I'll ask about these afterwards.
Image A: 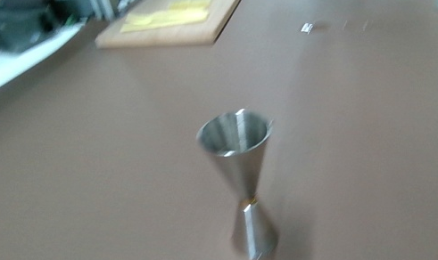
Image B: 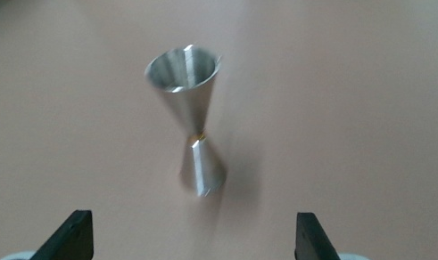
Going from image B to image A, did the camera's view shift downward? no
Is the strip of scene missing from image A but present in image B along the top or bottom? bottom
